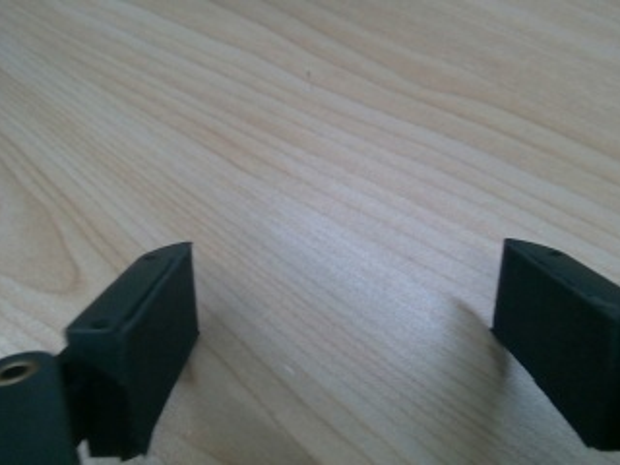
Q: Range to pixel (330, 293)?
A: 11.0 centimetres
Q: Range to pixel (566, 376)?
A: 7.0 centimetres
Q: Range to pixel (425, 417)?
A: 9.6 centimetres
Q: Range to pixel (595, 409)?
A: 6.4 centimetres
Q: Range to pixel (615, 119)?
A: 14.6 centimetres
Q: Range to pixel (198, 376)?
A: 9.9 centimetres
